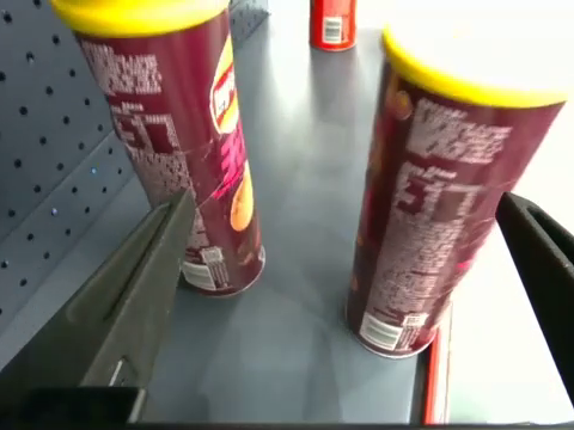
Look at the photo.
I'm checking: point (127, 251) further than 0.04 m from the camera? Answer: yep
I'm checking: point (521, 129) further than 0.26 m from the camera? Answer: nope
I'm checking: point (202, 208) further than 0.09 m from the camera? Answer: yep
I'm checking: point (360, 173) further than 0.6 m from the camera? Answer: nope
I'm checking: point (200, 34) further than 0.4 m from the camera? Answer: nope
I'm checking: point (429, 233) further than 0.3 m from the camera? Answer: nope
